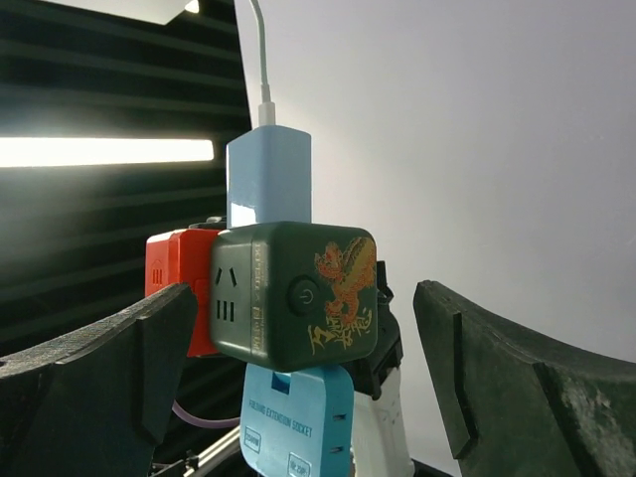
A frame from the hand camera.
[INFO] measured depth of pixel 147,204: 231.3 centimetres
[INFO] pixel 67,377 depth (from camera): 7.5 centimetres
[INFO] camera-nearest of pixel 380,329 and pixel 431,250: pixel 380,329
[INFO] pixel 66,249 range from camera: 200.4 centimetres
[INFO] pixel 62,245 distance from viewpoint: 199.1 centimetres
